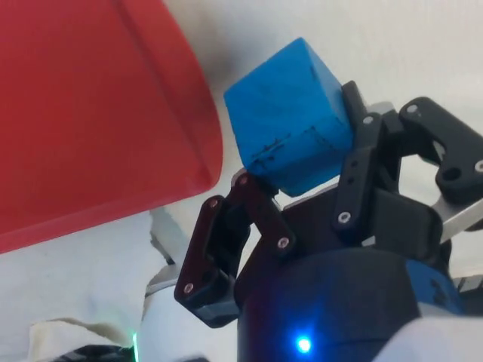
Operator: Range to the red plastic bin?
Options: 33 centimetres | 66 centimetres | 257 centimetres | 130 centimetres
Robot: 33 centimetres
